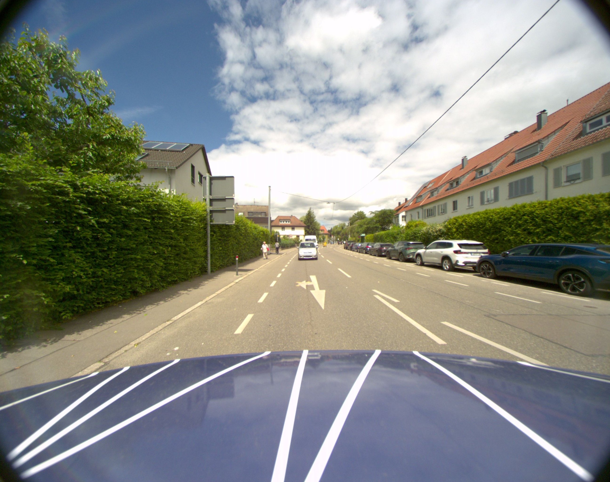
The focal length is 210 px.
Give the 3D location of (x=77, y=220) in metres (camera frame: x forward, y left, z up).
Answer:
(3.89, 4.15, 0.42)

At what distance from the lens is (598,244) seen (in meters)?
8.19

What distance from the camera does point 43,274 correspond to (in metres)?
3.56

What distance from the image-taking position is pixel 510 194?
66.9 ft

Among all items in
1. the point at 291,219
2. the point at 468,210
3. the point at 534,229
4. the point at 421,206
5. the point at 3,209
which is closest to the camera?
the point at 3,209

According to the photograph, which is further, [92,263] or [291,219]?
[291,219]

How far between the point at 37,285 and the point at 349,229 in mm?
55239

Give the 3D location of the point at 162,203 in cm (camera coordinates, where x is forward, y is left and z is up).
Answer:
(642, 432, 119)

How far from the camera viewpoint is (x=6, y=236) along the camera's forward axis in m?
3.21

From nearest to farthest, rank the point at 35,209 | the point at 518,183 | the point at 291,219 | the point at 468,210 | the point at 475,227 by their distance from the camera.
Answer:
1. the point at 35,209
2. the point at 475,227
3. the point at 518,183
4. the point at 468,210
5. the point at 291,219

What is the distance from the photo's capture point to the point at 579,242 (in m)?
8.80

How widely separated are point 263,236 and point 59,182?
19.8 meters

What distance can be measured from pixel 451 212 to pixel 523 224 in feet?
67.7

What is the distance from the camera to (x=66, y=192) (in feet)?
12.8

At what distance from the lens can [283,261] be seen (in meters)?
18.2

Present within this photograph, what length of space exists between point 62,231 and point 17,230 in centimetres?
62

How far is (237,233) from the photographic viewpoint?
1359 cm

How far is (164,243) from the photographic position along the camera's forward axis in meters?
6.67

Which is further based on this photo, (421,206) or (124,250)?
(421,206)

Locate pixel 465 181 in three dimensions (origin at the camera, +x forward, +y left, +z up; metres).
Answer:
(28.12, -20.92, 8.18)

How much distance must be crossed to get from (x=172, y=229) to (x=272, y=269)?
715 centimetres

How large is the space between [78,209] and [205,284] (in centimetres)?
493

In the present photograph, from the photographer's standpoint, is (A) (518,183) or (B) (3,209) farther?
(A) (518,183)
